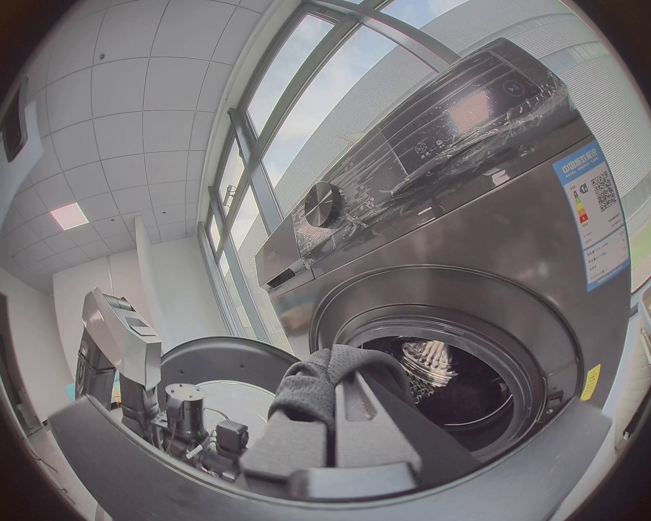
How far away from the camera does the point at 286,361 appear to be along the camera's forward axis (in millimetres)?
318

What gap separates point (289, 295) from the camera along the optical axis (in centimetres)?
35.0

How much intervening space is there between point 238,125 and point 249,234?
1273mm

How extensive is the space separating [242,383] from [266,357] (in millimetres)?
74

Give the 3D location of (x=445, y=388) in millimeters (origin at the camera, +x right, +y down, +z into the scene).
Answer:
(294, 316, 322)

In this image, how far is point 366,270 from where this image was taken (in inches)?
8.27

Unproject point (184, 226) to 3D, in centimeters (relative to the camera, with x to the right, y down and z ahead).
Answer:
(-289.9, -70.3, 297.5)

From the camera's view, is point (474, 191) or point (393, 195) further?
point (393, 195)

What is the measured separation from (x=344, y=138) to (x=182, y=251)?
382.3 cm

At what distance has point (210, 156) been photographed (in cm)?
200.6

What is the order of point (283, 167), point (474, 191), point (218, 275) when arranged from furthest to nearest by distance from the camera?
point (218, 275)
point (283, 167)
point (474, 191)

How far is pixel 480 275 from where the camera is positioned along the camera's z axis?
127mm

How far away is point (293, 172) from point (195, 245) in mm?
3256

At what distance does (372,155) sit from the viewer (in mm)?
170

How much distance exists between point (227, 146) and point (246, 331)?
115.19 inches

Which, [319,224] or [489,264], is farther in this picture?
[319,224]

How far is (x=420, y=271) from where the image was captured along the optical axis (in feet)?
0.556

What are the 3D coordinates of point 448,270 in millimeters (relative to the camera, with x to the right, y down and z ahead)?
(116, 10, 148)

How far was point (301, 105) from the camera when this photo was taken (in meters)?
1.046

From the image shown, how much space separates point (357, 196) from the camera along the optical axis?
0.190m

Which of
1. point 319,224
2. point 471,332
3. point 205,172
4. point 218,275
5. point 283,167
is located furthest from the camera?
point 218,275

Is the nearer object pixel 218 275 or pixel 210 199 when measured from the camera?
pixel 210 199

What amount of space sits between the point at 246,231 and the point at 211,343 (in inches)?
78.11
